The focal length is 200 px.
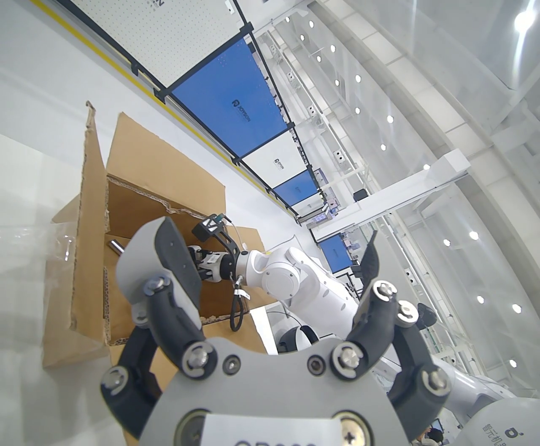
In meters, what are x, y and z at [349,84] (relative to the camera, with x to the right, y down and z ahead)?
(3.075, -5.705, 8.049)

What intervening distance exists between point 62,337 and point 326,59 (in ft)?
36.334

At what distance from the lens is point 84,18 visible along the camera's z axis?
1294mm

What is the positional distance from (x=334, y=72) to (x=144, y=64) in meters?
9.088

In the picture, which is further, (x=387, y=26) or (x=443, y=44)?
(x=387, y=26)

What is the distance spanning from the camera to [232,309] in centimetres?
39.3

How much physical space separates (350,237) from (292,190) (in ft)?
14.684

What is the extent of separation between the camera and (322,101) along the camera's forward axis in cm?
845.9

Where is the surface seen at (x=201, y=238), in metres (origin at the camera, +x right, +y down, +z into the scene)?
(-0.137, 0.029, 0.378)

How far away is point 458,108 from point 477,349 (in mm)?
8517

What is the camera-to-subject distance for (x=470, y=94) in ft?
18.330

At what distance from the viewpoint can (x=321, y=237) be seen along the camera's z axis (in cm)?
756.1

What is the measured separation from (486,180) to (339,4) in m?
8.808

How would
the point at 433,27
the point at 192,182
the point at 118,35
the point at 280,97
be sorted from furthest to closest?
the point at 433,27 > the point at 280,97 > the point at 118,35 > the point at 192,182

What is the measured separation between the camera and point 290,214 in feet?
19.501

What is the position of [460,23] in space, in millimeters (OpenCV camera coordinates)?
(5173, -5571, 4682)

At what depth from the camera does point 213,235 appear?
38.5 cm

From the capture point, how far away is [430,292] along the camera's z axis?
7472 millimetres

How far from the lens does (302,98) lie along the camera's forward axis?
7855mm

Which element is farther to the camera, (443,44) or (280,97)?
(443,44)

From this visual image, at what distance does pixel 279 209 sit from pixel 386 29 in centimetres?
796.7

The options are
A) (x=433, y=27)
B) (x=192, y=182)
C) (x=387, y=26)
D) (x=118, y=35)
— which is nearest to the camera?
(x=192, y=182)

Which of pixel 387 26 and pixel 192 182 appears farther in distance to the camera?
pixel 387 26
